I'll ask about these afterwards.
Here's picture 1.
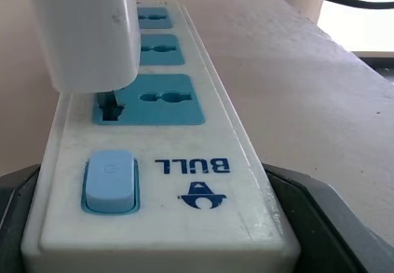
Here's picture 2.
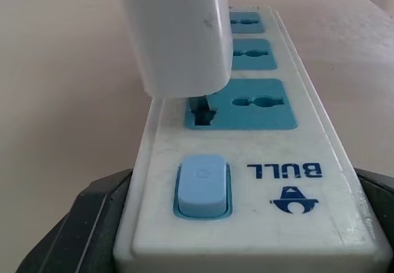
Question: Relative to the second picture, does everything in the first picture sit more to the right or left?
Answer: left

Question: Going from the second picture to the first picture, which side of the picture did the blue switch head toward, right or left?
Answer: left

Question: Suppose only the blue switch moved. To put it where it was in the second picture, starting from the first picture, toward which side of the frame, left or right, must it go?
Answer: right

